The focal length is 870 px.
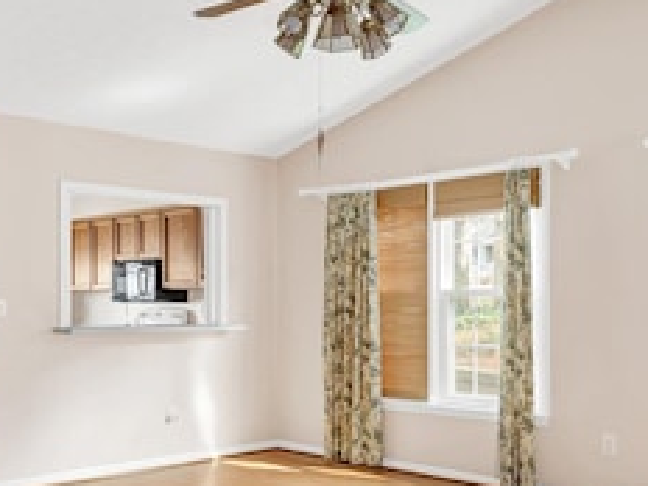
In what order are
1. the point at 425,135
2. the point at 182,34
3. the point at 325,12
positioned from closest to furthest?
the point at 325,12, the point at 182,34, the point at 425,135

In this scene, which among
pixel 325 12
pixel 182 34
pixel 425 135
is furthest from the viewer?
pixel 425 135

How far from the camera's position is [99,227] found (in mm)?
9258

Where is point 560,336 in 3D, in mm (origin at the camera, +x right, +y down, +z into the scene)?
(1500, 618, 5601)

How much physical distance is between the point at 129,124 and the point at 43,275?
4.27ft

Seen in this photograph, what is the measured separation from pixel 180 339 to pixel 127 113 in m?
1.81

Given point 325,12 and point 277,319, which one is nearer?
point 325,12

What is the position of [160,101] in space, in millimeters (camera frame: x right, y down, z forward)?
(-1148, -954, 6155)

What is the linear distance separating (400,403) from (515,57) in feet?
8.41

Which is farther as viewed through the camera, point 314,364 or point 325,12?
point 314,364

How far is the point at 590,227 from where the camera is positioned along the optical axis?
5518mm

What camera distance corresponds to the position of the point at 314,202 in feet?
24.1

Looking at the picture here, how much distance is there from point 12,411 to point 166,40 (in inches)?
104

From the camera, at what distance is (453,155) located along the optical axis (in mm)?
6314

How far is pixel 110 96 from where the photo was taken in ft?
19.3

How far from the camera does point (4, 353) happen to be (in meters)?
5.69

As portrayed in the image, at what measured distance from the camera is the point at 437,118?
6.45 meters

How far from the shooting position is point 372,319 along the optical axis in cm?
666

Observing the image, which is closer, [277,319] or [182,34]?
[182,34]

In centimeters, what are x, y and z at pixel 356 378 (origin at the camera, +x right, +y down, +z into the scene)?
(24, 107, 671)

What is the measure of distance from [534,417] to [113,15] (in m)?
3.55

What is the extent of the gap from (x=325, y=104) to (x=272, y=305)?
1826mm

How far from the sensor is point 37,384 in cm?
587
